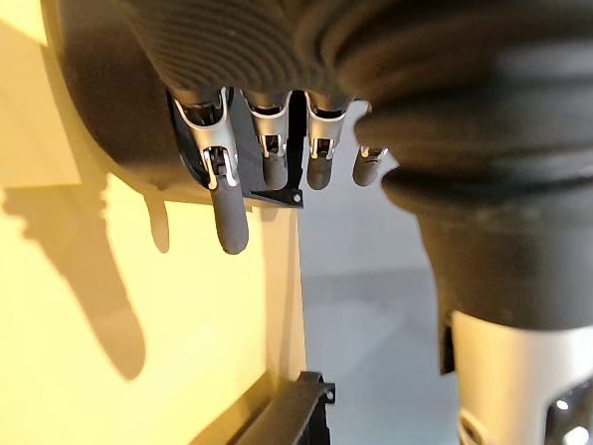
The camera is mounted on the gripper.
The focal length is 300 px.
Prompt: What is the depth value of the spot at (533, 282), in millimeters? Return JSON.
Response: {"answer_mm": 48}

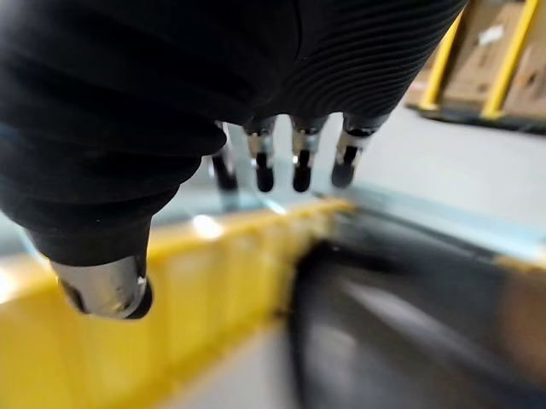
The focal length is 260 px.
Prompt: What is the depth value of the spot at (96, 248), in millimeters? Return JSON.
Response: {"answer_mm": 68}

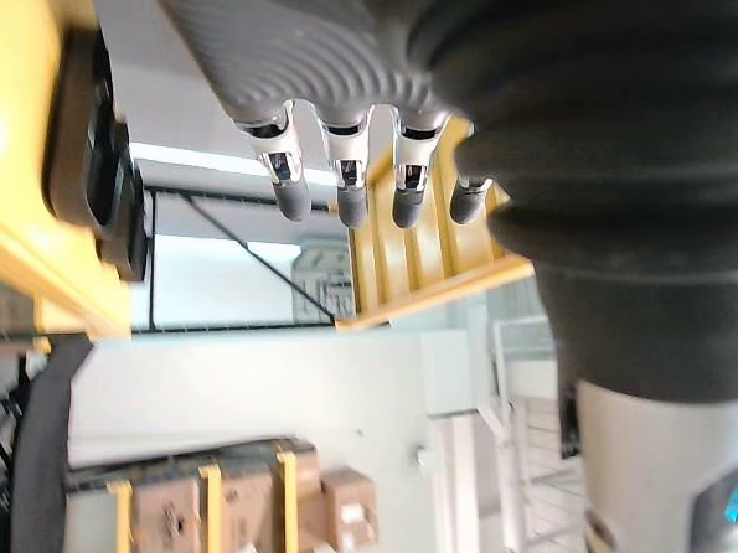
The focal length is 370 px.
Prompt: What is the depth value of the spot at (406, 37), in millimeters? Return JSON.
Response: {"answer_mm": 64}

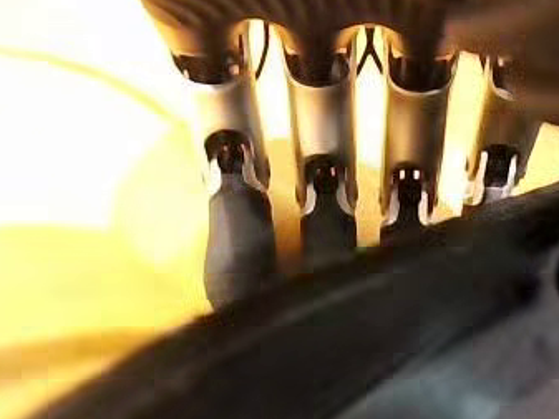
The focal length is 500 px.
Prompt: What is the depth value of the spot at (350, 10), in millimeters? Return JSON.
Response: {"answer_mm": 64}

